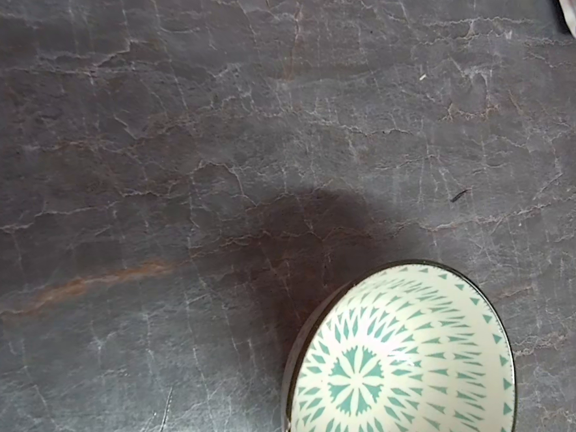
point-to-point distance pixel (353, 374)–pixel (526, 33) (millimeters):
251
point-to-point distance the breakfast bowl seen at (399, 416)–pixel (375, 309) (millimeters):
56
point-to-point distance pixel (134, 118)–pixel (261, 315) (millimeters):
106
